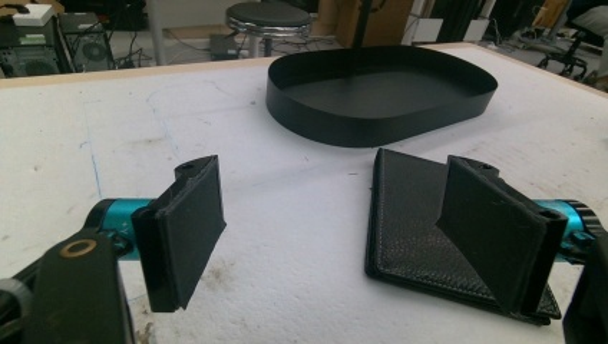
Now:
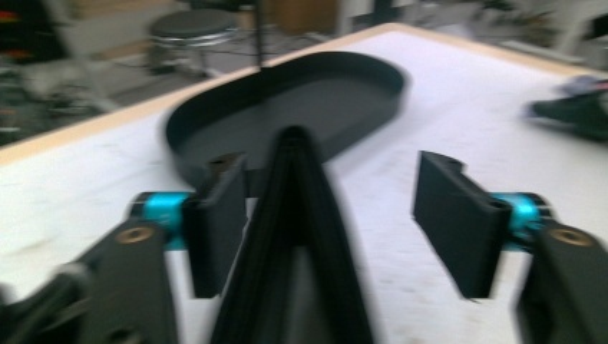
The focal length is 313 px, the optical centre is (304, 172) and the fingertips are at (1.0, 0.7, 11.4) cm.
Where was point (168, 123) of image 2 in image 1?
[269, 71]
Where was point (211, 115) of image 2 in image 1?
[302, 76]
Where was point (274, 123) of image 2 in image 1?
[357, 95]
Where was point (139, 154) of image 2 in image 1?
[236, 93]
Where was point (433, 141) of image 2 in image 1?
[517, 141]
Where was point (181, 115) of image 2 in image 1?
[281, 66]
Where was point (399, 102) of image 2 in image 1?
[481, 102]
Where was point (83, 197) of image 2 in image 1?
[191, 114]
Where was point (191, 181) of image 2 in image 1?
[284, 124]
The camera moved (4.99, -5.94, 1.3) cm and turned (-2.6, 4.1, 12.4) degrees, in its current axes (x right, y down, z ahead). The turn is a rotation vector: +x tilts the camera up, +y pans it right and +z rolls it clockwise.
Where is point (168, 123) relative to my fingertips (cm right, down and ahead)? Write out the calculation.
Same point in image 1: (269, 71)
Lens distortion: small
Without the rotation = (269, 71) rotated by (2.6, -4.1, -12.4) degrees = (222, 66)
Parallax in y = 66 - 123 = -57 px
Pixels from centre = 66 - 172 = -106 px
Depth = (focal length · move down - pixels from centre · move ahead) / parallax = (313 · (-5.94) - (-106) · 1.3) / (-57) = (-1859.22 - (-137.8)) / (-57) = -1721.42 / (-57) = 30.2 cm
Right of the camera = (x - centre x) · depth / focal length = (168 - 304) · 30.2 / 313 = -13.1 cm
Down from the camera = (y - centre y) · depth / focal length = (123 - 172) · 30.2 / 313 = -4.7 cm
Offset = (right, down, depth) - fingertips = (-13.1, -4.7, 30.2) - (1.0, 0.7, 11.4) = (-14.1, -5.4, 18.8) cm
Between the fingers? no
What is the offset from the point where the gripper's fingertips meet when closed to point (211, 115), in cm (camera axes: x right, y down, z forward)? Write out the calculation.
Same point in image 1: (302, 76)
Lens distortion: small
Without the rotation = (302, 76) rotated by (2.6, -4.1, -12.4) degrees = (257, 65)
Parallax in y = 65 - 115 = -50 px
Pixels from centre = 65 - 172 = -107 px
Depth = (focal length · move down - pixels from centre · move ahead) / parallax = (313 · (-5.94) - (-107) · 1.3) / (-50) = (-1859.22 - (-139.1)) / (-50) = -1720.12 / (-50) = 34.4 cm
Right of the camera = (x - centre x) · depth / focal length = (211 - 304) · 34.4 / 313 = -10.2 cm
Down from the camera = (y - centre y) · depth / focal length = (115 - 172) · 34.4 / 313 = -6.3 cm
Offset = (right, down, depth) - fingertips = (-10.2, -6.3, 34.4) - (1.0, 0.7, 11.4) = (-11.2, -7.0, 23.0) cm
Between the fingers? no
